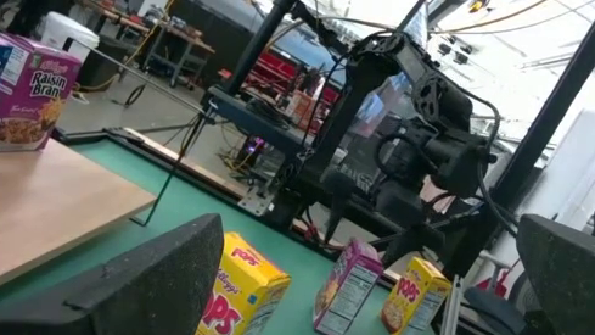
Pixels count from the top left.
### How far is the point at (393, 16) from where the picture was taken?
435.7 cm

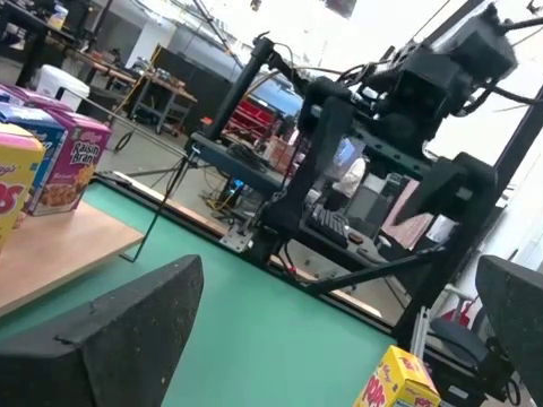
### How far is the point at (149, 346) from where the picture was taken?
8.1 cm

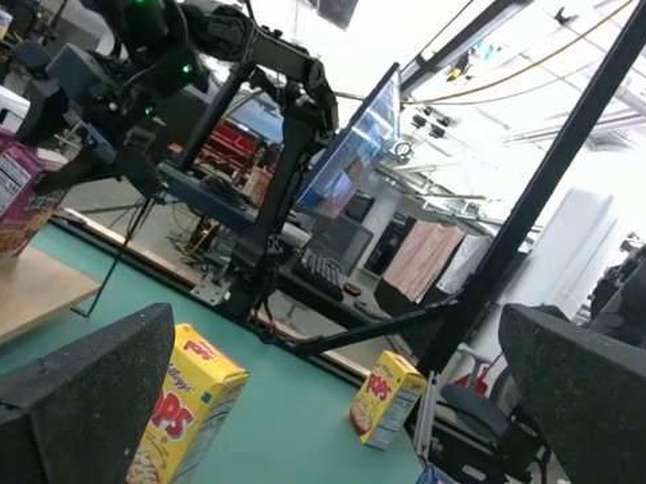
### How far is the point at (139, 399) from where the picture was taken?
8.6 cm

